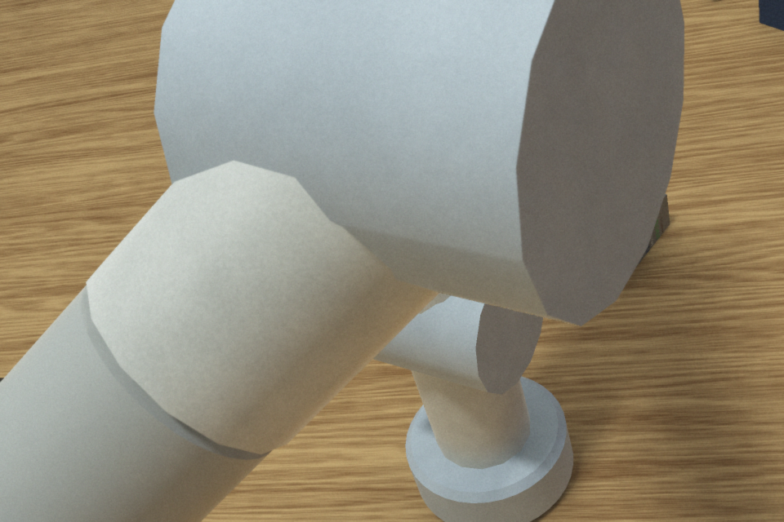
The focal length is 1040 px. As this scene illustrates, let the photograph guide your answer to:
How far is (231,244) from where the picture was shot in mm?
182

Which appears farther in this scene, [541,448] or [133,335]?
[541,448]

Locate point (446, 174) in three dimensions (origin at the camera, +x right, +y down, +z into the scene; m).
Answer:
(0.008, -0.013, 0.159)

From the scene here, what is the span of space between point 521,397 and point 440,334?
0.308 feet

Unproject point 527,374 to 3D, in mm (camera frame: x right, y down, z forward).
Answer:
(84, 71, 646)

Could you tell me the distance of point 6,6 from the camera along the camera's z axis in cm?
133.0

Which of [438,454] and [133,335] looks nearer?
[133,335]

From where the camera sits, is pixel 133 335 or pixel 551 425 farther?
pixel 551 425

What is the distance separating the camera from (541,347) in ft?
2.166

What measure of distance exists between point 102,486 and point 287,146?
2.95 inches

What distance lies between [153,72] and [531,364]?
606mm

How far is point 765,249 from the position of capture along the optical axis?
0.674 metres

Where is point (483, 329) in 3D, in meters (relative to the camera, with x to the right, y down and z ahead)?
(0.042, 0.031, 0.473)

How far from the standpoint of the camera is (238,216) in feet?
0.599

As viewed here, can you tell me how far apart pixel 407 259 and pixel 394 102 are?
0.094ft

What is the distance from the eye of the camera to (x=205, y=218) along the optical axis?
186 millimetres

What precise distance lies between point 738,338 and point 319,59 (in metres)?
0.512

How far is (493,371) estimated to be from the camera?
1.605ft

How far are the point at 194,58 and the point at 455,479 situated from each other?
408 mm

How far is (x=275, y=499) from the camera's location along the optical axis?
2.045 ft

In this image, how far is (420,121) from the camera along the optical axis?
160 millimetres

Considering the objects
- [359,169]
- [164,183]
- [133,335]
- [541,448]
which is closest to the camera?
[359,169]

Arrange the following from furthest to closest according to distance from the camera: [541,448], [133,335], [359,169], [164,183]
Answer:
1. [164,183]
2. [541,448]
3. [133,335]
4. [359,169]
